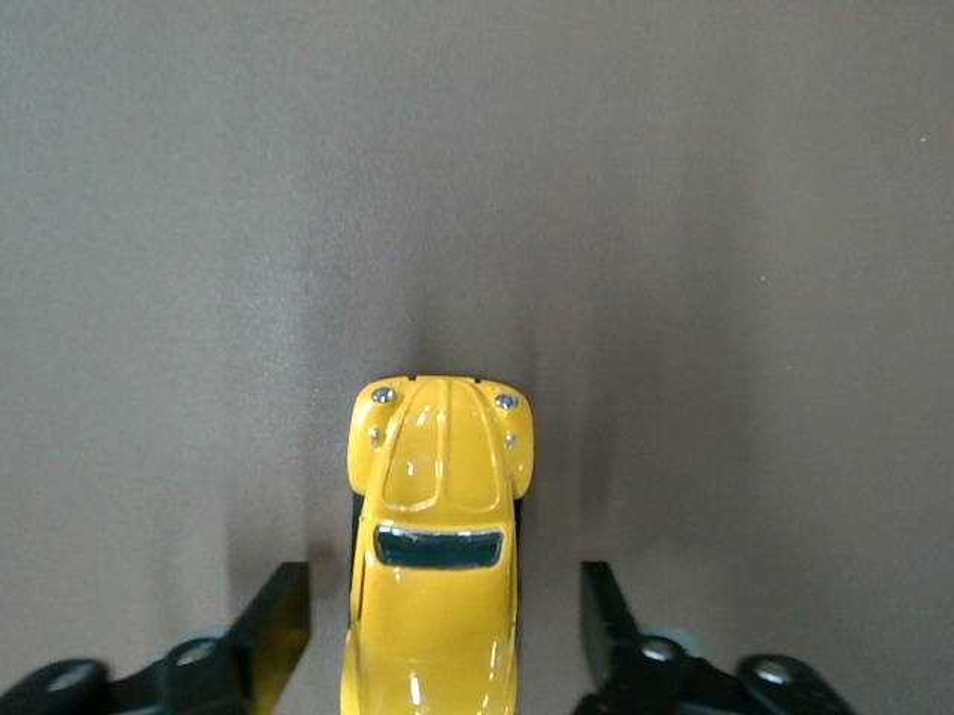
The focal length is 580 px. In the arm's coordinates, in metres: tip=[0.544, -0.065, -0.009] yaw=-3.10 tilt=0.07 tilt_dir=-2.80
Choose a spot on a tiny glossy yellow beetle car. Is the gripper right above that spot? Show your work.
Tiny glossy yellow beetle car: at (436, 544)
Going straight down, the gripper lands at: (445, 582)
Error right in the picture ≈ -0.002 m
Error up in the picture ≈ 0.022 m
Picture right, in the arm's axes = (cos(yaw), sin(yaw)) = (cos(-3.10), sin(-3.10)) = (-0.999, -0.042)
Picture up, in the arm's axes = (-sin(yaw), cos(yaw)) = (0.042, -0.999)
Move = error right × picture right + error up × picture up = -0.002 × (-0.999, -0.042) + 0.022 × (0.042, -0.999) = (0.003, -0.022) m
Target = tip + move = (0.544, -0.065) + (0.003, -0.022) = (0.547, -0.087) m
Length of the move = √(0.003² + (-0.022)²) = 0.022 m
Lined up (within 0.02 m)? 0.022 ≥ 0.02, so no
